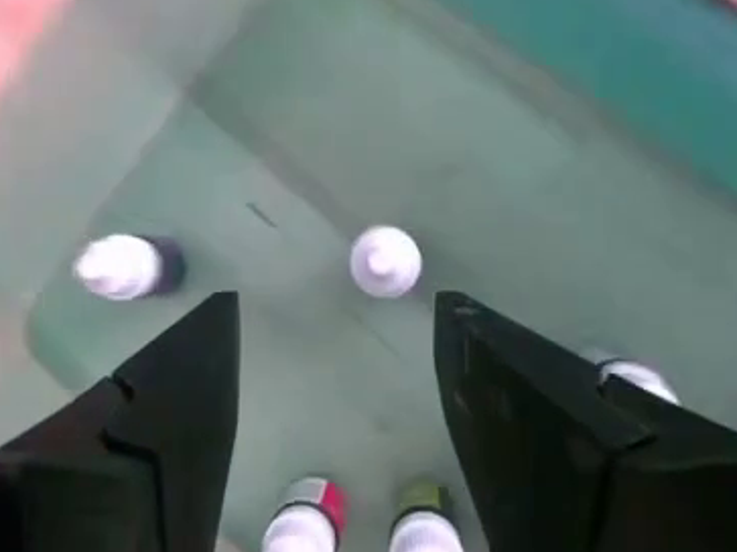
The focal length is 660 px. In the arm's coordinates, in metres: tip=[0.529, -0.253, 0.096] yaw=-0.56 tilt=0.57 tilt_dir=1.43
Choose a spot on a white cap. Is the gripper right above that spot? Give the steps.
White cap: pixel (384, 254)
Where the gripper would land: (389, 312)
Gap right in the picture ≈ 0.003 m
Gap up in the picture ≈ 0.014 m
Picture right, in the arm's axes = (cos(yaw), sin(yaw)) = (cos(-0.56), sin(-0.56)) = (0.847, -0.531)
Picture up, in the arm's axes = (-sin(yaw), cos(yaw)) = (0.531, 0.847)
Move = gap right × picture right + gap up × picture up = 0.003 × (0.847, -0.531) + 0.014 × (0.531, 0.847) = (0.010, 0.010) m
Goal = tip + move = (0.529, -0.253) + (0.010, 0.010) = (0.539, -0.243) m
Length of the move = √(0.010² + 0.010²) = 0.014 m
Lined up (within 0.02 m)? 0.014 < 0.02, so yes
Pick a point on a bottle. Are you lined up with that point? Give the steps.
Bottle: pixel (128, 266)
Where the gripper would land: (389, 312)
Gap right in the picture ≈ -0.063 m
Gap up in the picture ≈ 0.011 m
Picture right, in the arm's axes = (cos(yaw), sin(yaw)) = (cos(-0.56), sin(-0.56)) = (0.847, -0.531)
Picture up, in the arm's axes = (-sin(yaw), cos(yaw)) = (0.531, 0.847)
Move = gap right × picture right + gap up × picture up = -0.063 × (0.847, -0.531) + 0.011 × (0.531, 0.847) = (-0.048, 0.043) m
Goal = tip + move = (0.529, -0.253) + (-0.048, 0.043) = (0.481, -0.210) m
Length of the move = √((-0.048)² + 0.043²) = 0.064 m
Lined up (within 0.02 m)? 0.064 ≥ 0.02, so no
